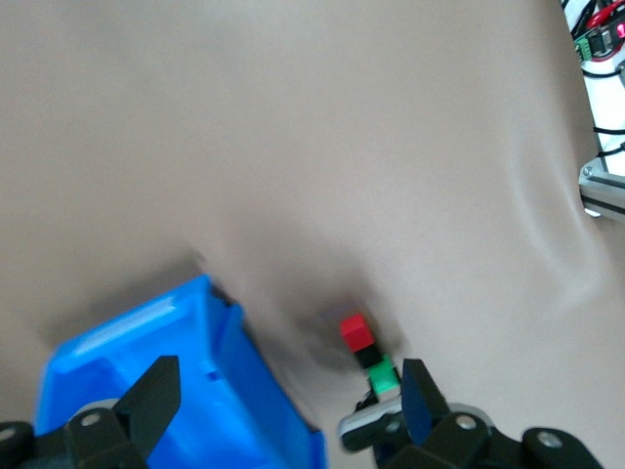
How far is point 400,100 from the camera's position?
1.468ft

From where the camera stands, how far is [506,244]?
51.3 cm

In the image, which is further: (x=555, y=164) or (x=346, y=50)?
(x=555, y=164)

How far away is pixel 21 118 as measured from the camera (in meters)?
0.449

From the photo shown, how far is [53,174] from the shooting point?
1.546 feet

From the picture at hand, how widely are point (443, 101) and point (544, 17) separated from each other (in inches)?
5.46

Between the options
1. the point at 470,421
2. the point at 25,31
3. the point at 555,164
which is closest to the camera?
the point at 470,421

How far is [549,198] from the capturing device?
49.5 centimetres

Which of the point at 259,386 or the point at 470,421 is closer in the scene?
the point at 470,421

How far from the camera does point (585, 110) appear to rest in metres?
0.458

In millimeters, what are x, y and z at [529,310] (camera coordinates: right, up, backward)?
(309, -103, -543)

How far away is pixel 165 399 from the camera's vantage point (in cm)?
13.7

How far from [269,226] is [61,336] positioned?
1.181ft

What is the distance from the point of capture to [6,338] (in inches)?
21.77

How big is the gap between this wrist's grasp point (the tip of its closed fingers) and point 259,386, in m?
0.361

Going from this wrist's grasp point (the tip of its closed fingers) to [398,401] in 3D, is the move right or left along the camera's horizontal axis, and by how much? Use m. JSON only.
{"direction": "right", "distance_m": 0.097}

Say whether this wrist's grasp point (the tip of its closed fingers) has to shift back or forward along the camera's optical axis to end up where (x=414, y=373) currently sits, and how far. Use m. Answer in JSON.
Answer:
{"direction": "back", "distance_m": 0.029}

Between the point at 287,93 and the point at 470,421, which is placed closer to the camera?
the point at 470,421

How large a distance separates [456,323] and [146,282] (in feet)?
1.459

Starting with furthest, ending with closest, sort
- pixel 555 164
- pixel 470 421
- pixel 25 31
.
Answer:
pixel 555 164 → pixel 25 31 → pixel 470 421

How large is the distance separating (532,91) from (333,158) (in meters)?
0.252

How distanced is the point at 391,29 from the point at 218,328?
15.49 inches

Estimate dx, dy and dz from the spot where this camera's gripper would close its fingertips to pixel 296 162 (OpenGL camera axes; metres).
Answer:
(-0.013, 0.156, -0.305)

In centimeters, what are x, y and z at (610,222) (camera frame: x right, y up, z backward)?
(39.8, 2.2, -50.5)

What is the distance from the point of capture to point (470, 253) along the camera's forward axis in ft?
1.695

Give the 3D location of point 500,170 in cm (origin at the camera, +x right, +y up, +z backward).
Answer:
(23.6, 8.7, -48.0)

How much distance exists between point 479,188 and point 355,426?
1.067 ft
